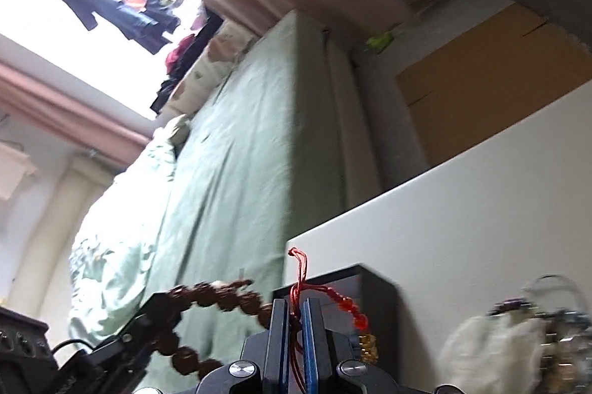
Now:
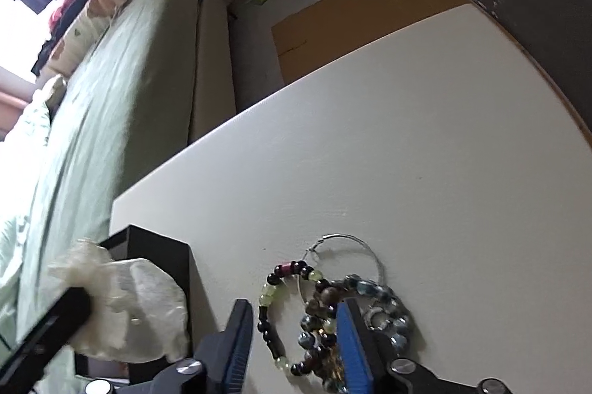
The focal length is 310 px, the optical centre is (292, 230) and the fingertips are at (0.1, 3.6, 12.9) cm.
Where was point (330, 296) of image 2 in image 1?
[549, 325]
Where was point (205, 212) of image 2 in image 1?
[412, 256]
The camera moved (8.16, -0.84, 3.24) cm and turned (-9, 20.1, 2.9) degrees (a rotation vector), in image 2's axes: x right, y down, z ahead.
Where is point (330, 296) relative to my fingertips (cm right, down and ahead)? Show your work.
Same point in image 1: (549, 325)
Lens distortion: too large to triangulate
Depth by eye: about 16.1 cm
Right of the camera = (x - centre x) * depth / focal length = (330 - 292) * 16.1 / 310 = 2.0 cm
Down from the camera = (y - centre y) * depth / focal length = (296 - 230) * 16.1 / 310 = 3.4 cm
From the fingertips = (right, down, depth) - fingertips = (2.0, 3.4, 16.1) - (0.1, 3.6, 12.9) = (1.9, -0.2, 3.2) cm
Between the fingers? no
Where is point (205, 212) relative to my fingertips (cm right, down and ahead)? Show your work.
Same point in image 1: (412, 256)
Lens distortion: too large to triangulate
Depth by eye: about 24.3 cm
Right of the camera: about -7.0 cm
Down from the camera: about -1.4 cm
From the fingertips = (right, down, depth) - fingertips = (-7.0, -1.4, 24.3) - (0.1, 3.6, 12.9) = (-7.1, -5.0, 11.4) cm
Between the fingers? no
